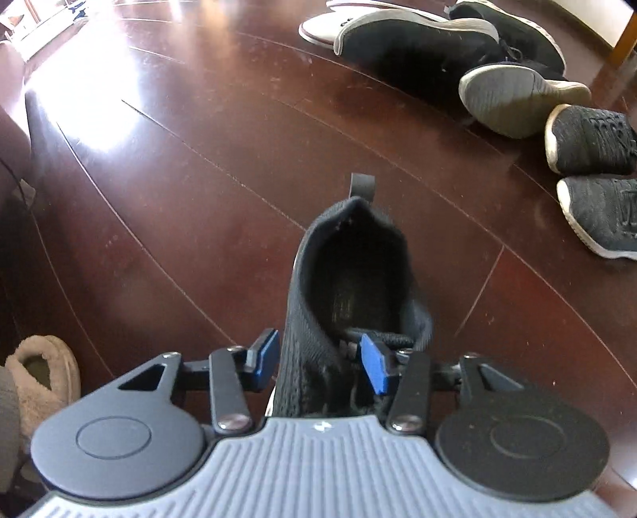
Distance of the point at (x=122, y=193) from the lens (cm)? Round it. Around 29 centimeters.
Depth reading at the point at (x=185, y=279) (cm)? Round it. I'd say 26 centimeters.
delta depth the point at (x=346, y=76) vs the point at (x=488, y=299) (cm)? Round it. 10 centimeters.
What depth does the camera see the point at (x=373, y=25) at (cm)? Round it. 26 centimeters.
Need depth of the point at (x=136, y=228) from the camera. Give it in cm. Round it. It's about 28 centimeters away.
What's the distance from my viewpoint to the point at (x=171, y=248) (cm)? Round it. It's about 27 centimeters away.
